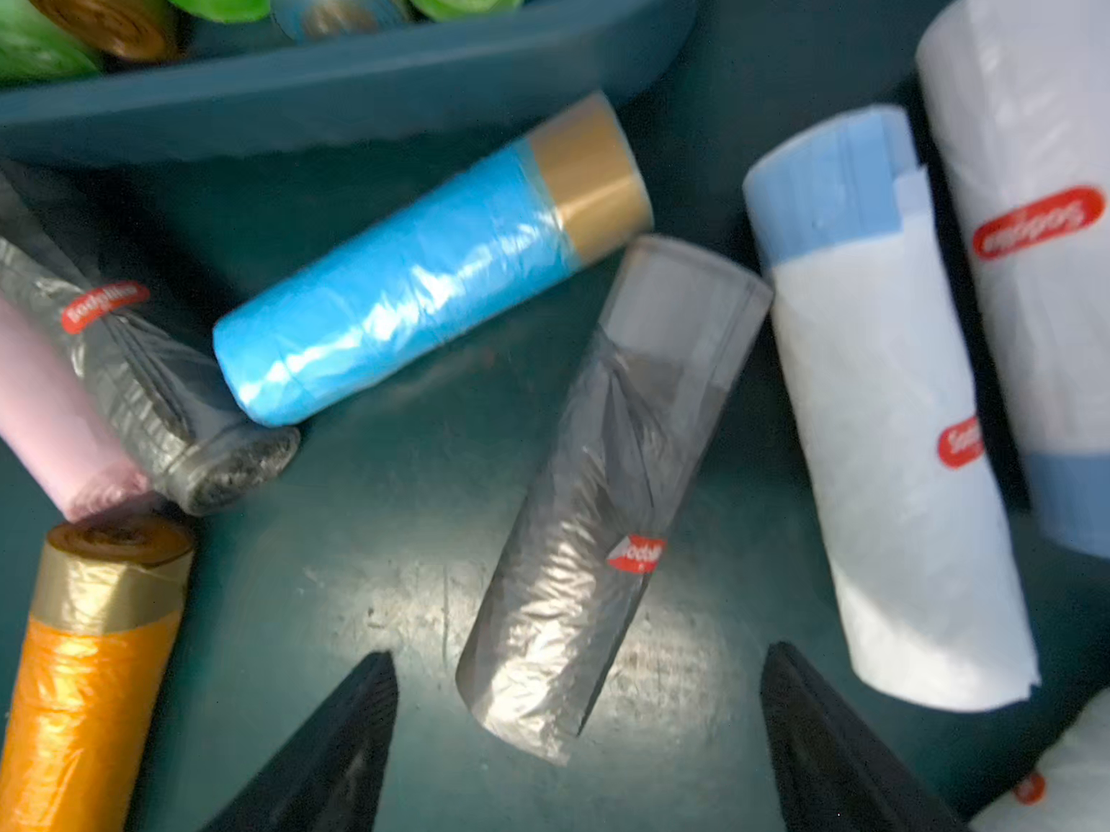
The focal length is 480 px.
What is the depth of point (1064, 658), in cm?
15.6
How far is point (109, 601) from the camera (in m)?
0.183
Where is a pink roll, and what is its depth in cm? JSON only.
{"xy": [3, 343], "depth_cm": 18.9}
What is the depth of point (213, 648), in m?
0.215
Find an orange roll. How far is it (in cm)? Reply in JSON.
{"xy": [114, 571], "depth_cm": 18.2}
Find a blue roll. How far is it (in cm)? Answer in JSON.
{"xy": [546, 205], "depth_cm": 14.6}
